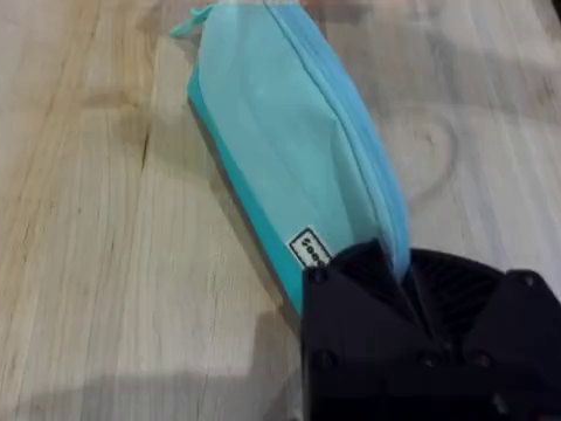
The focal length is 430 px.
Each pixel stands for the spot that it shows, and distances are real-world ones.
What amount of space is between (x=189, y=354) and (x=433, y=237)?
0.572 ft

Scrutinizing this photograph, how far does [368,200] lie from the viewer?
188 millimetres

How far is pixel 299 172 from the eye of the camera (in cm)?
20.8

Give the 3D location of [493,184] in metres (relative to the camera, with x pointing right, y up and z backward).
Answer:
(0.161, 0.020, -0.316)

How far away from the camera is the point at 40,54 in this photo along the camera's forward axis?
0.31 meters

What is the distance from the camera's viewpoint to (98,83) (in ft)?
1.00

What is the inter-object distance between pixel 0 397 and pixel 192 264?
113 millimetres

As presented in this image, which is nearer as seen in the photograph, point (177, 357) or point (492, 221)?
point (177, 357)

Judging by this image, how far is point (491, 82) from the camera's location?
14.33 inches

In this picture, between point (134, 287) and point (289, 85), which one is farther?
point (134, 287)

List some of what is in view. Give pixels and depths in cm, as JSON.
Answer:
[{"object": "bag", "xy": [289, 152], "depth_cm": 21.0}]

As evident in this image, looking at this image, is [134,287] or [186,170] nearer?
[134,287]

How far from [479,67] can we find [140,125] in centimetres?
28.9

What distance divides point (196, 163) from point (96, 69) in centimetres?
10.4

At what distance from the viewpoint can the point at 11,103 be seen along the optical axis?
0.29 metres

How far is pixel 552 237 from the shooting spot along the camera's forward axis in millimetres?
302

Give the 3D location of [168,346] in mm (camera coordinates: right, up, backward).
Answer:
(-61, -75, -237)

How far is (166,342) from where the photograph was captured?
0.779ft
